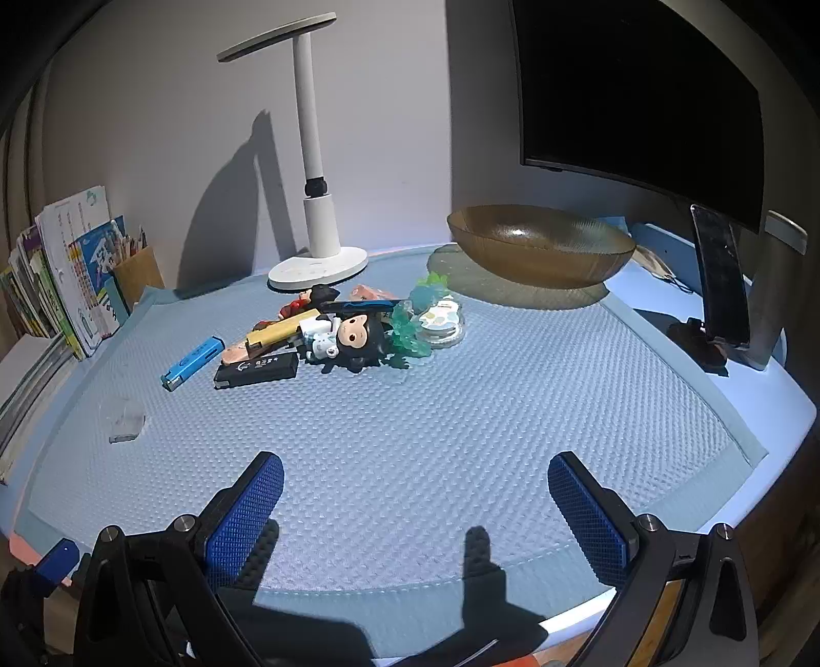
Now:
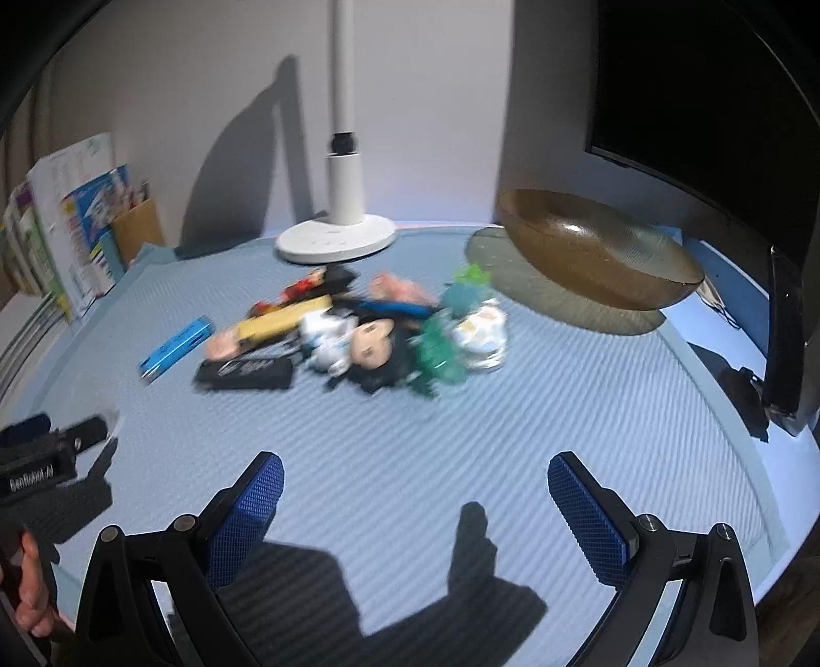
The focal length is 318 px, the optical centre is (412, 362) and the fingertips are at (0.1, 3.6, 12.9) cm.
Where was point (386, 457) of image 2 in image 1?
[371, 412]
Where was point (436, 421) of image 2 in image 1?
[409, 383]
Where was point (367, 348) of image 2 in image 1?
[350, 335]
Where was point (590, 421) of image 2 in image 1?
[541, 373]
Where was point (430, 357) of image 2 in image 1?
[401, 341]
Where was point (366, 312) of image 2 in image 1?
[348, 310]
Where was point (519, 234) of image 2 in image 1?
[469, 245]
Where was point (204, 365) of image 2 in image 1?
[221, 368]
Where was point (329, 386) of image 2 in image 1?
[324, 371]
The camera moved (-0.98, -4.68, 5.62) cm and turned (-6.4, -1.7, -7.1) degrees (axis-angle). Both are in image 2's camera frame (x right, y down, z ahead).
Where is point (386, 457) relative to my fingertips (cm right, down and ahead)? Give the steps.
Same point in image 1: (371, 412)
Lens distortion: small
Corrected for the turn = (371, 412) rotated by (6.4, 1.7, 7.1) degrees = (377, 371)
Shift in y = 371 - 457 = -86 px
Pixels from centre = 371 - 362 = 9 px
Depth = (focal length * move down - pixels from centre * move ahead) / shift = (318 * (-4.68) - 9 * 5.62) / (-86) = (-1488.24 - 50.58) / (-86) = -1538.82 / (-86) = 17.9 cm
Right of the camera: about -1.6 cm
Down from the camera: about 5.5 cm
Offset = (right, down, depth) - fingertips = (-1.6, 5.5, 17.9) - (0.1, 3.6, 12.9) = (-1.7, 1.9, 5.0) cm
Between the fingers? no
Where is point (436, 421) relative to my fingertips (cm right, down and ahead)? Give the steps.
Same point in image 1: (409, 383)
Lens distortion: small
Corrected for the turn = (409, 383) rotated by (6.4, 1.7, 7.1) degrees = (418, 348)
Shift in y = 348 - 421 = -73 px
Pixels from centre = 348 - 362 = -14 px
Depth = (focal length * move down - pixels from centre * move ahead) / shift = (318 * (-4.68) - (-14) * 5.62) / (-73) = (-1488.24 - (-78.68)) / (-73) = -1409.56 / (-73) = 19.3 cm
Right of the camera = (x - centre x) * depth / focal length = (436 - 412) * 19.3 / 318 = 1.5 cm
Down from the camera = (y - centre y) * depth / focal length = (421 - 362) * 19.3 / 318 = 3.6 cm
Offset = (right, down, depth) - fingertips = (1.5, 3.6, 19.3) - (0.1, 3.6, 12.9) = (1.4, 0.0, 6.4) cm
Between the fingers? no
